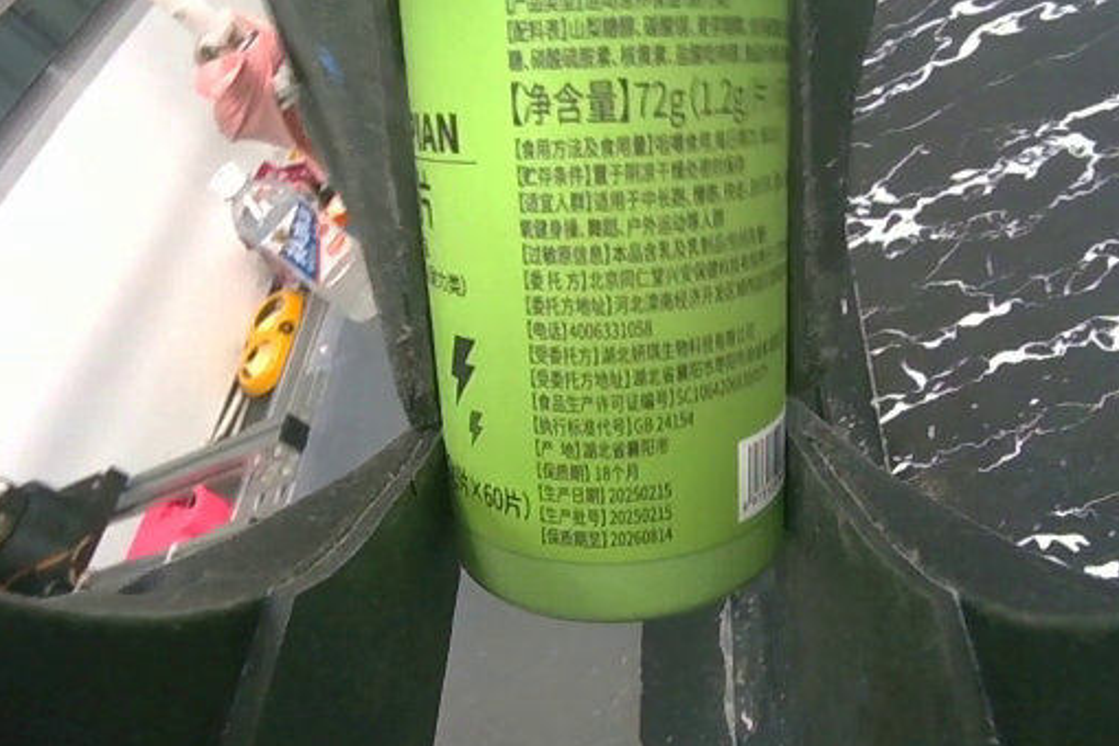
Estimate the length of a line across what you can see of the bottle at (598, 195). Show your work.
True size ≈ 4.7 cm
Edges: (417, 195), (786, 195)
Size in pixels = 786 - 417 = 369 px
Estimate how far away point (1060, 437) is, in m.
0.427
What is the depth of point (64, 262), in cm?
218.3
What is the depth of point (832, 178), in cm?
12.1
